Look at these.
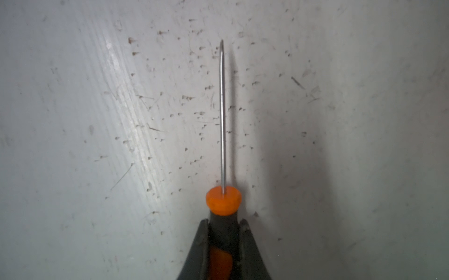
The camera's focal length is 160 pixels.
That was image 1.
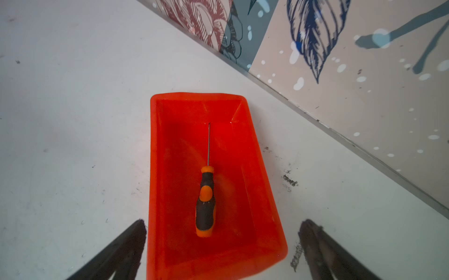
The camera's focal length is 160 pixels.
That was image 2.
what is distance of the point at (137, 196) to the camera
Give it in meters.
Around 0.203 m.
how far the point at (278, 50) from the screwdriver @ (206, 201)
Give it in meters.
Around 0.306 m.
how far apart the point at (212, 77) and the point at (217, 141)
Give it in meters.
Around 0.140 m.
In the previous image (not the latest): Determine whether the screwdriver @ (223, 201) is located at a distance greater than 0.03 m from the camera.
Yes.
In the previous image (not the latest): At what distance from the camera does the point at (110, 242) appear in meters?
Around 0.098 m.
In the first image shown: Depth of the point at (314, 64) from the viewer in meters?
Around 0.103 m.
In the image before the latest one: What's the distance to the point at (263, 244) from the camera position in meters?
Around 0.110 m.
